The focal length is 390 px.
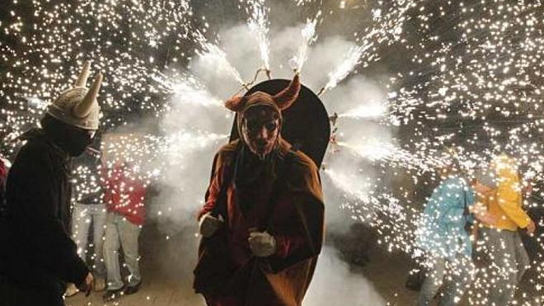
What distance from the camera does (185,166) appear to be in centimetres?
822

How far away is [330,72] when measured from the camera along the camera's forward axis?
25.4 ft

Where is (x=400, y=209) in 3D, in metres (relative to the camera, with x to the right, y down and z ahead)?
(2.98, 1.31, 9.27)

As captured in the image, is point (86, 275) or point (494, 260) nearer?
point (86, 275)

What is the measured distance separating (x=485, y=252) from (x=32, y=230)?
6.62 meters

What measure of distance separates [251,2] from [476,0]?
5.81 m

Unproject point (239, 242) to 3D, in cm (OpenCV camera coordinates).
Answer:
(-24, 65, 285)

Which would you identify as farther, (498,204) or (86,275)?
(498,204)

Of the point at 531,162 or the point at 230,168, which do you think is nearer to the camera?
the point at 230,168

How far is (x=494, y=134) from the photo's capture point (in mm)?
9056

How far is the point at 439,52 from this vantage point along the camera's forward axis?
10334 millimetres

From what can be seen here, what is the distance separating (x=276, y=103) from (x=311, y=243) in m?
1.05

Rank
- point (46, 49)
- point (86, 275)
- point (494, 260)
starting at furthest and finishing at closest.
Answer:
1. point (46, 49)
2. point (494, 260)
3. point (86, 275)

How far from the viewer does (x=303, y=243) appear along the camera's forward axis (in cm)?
277

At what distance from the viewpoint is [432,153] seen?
9349 millimetres

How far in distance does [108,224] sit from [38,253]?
3.56 metres

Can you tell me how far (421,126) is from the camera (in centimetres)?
973

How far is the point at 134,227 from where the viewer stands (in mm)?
5983

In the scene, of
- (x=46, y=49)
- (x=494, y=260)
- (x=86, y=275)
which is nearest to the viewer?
(x=86, y=275)

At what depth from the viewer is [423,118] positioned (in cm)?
1007

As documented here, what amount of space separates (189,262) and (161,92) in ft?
13.8

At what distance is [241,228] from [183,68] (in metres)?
8.28

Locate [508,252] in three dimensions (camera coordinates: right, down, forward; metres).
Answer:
(3.16, 1.33, 5.41)
